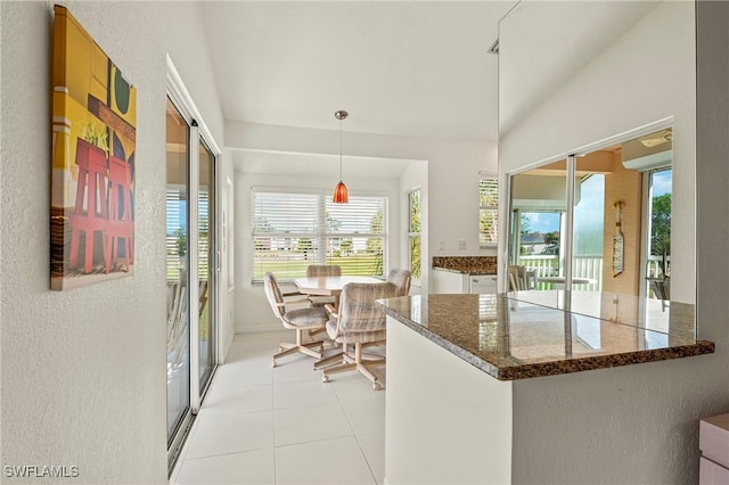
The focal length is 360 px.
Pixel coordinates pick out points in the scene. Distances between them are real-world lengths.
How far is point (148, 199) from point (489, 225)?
3906mm

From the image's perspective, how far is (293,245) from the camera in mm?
4812

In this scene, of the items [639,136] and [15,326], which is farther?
[639,136]

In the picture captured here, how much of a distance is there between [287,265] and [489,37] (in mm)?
3420

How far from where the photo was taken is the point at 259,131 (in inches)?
149

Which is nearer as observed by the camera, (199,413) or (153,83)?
(153,83)

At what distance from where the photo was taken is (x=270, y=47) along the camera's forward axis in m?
2.61

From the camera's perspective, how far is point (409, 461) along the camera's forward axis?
1.38 meters

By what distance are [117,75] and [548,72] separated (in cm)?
155

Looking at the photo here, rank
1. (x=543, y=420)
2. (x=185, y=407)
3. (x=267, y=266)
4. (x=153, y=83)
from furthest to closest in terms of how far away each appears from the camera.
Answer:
1. (x=267, y=266)
2. (x=185, y=407)
3. (x=153, y=83)
4. (x=543, y=420)

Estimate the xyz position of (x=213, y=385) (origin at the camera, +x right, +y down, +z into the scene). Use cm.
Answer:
(-122, 116, 294)

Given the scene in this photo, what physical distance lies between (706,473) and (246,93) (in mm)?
3533

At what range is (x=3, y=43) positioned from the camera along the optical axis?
0.64 metres

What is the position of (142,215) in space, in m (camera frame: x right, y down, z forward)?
(-0.79, -0.10, 1.30)

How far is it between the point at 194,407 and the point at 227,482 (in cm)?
84

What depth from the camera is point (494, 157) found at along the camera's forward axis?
4496 millimetres

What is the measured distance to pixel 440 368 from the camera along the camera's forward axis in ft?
3.80

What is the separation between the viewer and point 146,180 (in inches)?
52.8

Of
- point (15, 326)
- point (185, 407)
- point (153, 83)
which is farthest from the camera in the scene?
point (185, 407)

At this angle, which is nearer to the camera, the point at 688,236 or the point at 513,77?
the point at 688,236

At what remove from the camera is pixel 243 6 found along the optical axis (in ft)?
7.32

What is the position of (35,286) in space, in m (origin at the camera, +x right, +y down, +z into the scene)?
(-0.66, 0.09, 0.73)

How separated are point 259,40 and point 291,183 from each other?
7.70ft
